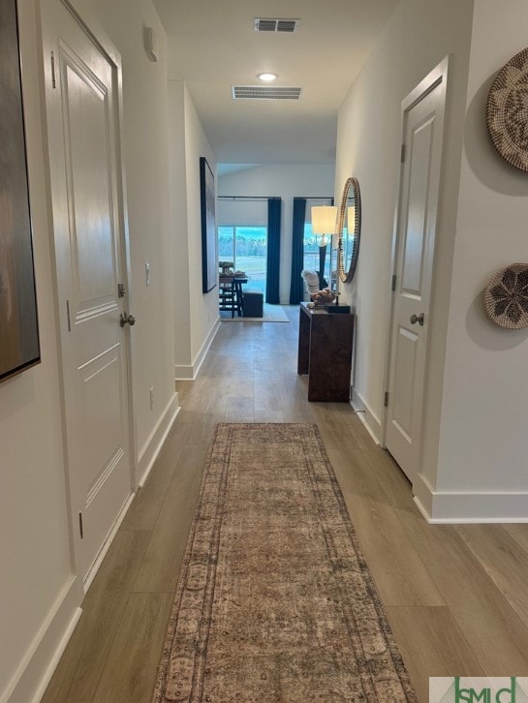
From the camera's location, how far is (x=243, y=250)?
11544 millimetres

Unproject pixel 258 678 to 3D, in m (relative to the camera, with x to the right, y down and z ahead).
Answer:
(-0.02, 0.95, 1.36)

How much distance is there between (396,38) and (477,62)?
1.23 m

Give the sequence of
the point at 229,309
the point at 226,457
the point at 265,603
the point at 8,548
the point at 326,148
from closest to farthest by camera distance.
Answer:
the point at 8,548
the point at 265,603
the point at 226,457
the point at 326,148
the point at 229,309

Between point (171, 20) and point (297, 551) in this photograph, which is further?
point (171, 20)

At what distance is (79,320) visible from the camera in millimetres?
1665

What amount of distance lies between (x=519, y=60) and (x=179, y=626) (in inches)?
95.9

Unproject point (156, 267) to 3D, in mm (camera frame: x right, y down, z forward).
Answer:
(-700, -545, 3027)

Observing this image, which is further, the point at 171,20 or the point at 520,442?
the point at 171,20

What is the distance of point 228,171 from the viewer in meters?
10.8

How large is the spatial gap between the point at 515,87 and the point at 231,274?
7.67 meters

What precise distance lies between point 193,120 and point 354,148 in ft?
5.71

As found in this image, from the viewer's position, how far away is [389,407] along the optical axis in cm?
291

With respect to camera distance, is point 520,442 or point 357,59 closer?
point 520,442

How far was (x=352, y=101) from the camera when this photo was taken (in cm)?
412

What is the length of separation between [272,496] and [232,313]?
22.3 ft

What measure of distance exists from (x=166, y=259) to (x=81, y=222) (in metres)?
1.68

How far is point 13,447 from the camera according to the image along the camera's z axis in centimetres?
119

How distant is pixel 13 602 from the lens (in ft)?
3.86

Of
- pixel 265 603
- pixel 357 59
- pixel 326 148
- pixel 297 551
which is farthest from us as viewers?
pixel 326 148

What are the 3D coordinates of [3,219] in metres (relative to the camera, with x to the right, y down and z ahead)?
(-0.60, -0.31, 1.08)

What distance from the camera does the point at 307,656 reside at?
1436 millimetres

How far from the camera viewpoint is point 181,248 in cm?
442
